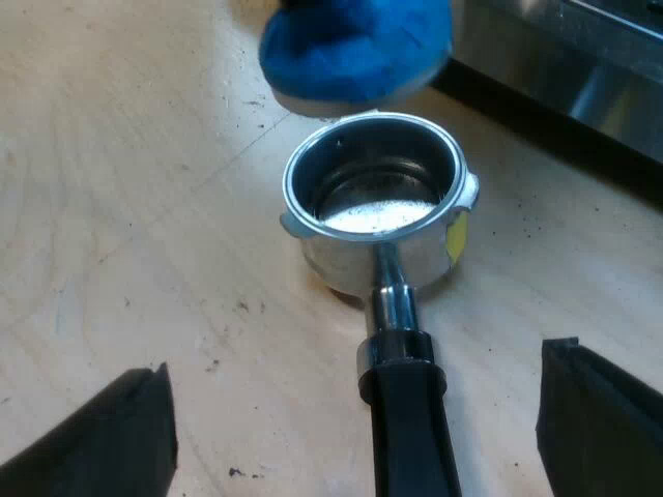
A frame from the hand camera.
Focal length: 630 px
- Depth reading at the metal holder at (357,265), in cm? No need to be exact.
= 20
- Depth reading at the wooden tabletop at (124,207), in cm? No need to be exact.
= 25
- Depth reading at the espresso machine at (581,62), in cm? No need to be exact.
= 22
